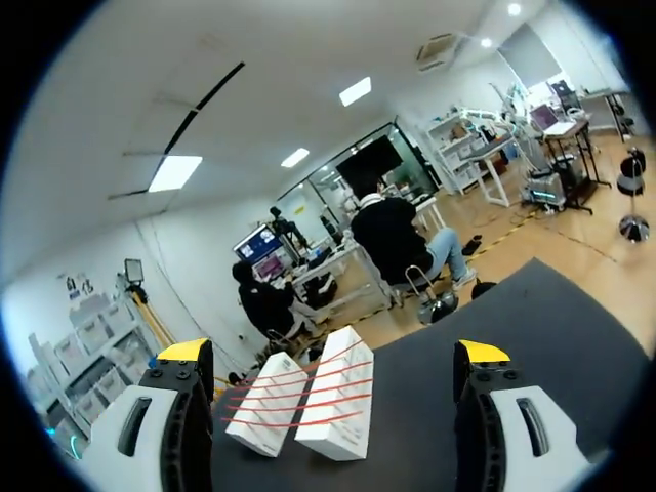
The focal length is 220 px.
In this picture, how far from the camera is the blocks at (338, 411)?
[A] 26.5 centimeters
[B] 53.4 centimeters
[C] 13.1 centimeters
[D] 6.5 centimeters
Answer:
[A]
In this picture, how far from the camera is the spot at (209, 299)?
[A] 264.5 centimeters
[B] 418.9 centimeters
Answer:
[A]
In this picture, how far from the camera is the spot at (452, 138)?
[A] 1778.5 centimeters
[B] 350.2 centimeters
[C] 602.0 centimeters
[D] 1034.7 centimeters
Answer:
[B]
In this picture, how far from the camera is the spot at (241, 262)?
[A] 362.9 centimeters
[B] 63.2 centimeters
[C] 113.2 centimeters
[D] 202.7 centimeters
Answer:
[D]
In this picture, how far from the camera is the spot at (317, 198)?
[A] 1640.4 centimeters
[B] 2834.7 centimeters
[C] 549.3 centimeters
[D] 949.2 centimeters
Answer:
[C]
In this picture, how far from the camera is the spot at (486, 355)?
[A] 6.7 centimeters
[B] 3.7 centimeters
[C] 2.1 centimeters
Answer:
[A]
